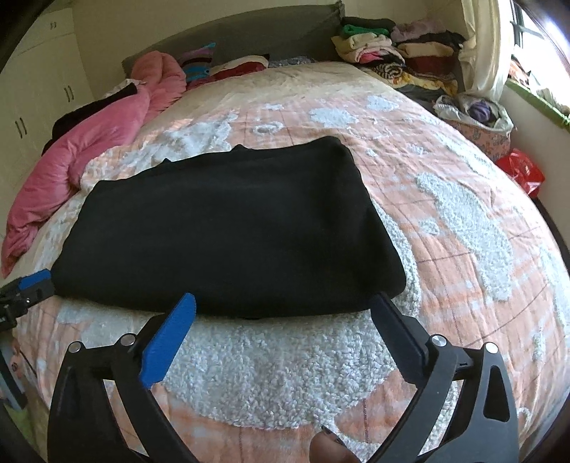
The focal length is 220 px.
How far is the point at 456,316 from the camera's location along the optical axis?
0.12 meters

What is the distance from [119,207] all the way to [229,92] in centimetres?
80.9

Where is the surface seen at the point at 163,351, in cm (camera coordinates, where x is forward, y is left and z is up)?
(6.9, 4.8, -4.8)

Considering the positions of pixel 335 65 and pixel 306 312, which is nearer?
pixel 306 312

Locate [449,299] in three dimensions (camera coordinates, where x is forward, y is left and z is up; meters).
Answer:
(0.126, -0.126, -0.050)

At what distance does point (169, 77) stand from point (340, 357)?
181.1cm

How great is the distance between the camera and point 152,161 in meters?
0.38

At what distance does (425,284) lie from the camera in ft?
0.45

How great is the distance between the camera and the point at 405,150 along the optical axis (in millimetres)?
275

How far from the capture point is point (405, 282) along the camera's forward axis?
0.415 feet

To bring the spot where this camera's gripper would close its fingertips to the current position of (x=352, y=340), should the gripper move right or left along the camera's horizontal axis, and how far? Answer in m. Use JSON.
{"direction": "right", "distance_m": 0.044}

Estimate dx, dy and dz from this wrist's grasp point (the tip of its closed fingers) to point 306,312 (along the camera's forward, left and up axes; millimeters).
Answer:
(6, -14, -14)

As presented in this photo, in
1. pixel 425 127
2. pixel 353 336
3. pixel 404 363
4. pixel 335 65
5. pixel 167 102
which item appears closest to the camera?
pixel 404 363

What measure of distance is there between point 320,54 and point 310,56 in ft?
0.29

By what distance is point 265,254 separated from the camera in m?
0.16

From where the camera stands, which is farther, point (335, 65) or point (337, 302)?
point (335, 65)

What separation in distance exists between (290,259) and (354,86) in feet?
2.42

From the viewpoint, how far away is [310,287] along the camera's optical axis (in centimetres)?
13.8

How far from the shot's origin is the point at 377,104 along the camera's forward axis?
44.7cm

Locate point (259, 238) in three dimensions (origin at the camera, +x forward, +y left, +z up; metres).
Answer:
(0.165, 0.018, -0.004)

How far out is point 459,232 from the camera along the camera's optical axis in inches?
6.44

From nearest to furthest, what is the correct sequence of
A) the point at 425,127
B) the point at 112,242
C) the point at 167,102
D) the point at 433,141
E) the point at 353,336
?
1. the point at 353,336
2. the point at 112,242
3. the point at 433,141
4. the point at 425,127
5. the point at 167,102

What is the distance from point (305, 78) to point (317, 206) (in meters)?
0.90

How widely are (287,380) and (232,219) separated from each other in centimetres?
13.2

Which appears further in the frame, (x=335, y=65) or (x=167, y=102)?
(x=335, y=65)

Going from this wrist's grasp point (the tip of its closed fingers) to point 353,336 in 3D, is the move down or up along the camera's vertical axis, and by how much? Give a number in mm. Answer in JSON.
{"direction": "down", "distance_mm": 31}

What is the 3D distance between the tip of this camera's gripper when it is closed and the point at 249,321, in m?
0.04
